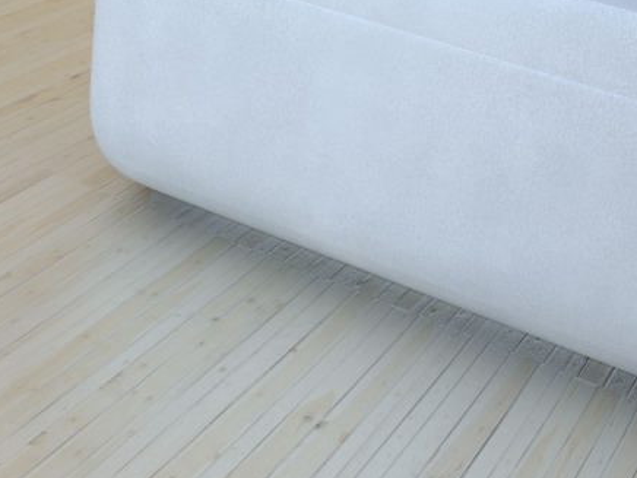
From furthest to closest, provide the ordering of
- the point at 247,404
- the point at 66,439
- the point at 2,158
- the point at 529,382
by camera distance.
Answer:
the point at 2,158 → the point at 529,382 → the point at 247,404 → the point at 66,439

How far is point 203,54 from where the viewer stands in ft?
6.36

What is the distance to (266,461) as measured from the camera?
1660 millimetres

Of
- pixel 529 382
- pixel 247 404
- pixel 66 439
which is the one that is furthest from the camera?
pixel 529 382

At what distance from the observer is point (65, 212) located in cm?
213

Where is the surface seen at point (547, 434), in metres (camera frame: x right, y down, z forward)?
(0.31, 0.26, 1.79)

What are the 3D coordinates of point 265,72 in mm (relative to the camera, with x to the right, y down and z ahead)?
(-79, -246, 1898)

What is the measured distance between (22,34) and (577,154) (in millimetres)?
1494

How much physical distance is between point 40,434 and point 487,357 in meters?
0.67

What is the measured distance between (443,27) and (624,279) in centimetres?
42

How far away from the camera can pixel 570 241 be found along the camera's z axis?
1.77 meters

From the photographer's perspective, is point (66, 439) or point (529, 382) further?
point (529, 382)

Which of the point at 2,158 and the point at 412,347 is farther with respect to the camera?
the point at 2,158

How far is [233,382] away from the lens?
5.88 feet

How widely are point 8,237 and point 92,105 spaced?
0.26 m

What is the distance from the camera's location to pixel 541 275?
5.95 ft

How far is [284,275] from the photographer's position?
205 cm

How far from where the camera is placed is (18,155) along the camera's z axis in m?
2.29

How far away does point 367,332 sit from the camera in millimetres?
1945

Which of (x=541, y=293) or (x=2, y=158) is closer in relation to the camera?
(x=541, y=293)

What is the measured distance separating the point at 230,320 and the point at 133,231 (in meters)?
0.29

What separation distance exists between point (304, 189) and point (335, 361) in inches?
10.4

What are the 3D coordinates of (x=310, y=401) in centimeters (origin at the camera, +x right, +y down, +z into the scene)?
(-1, 22, 178)
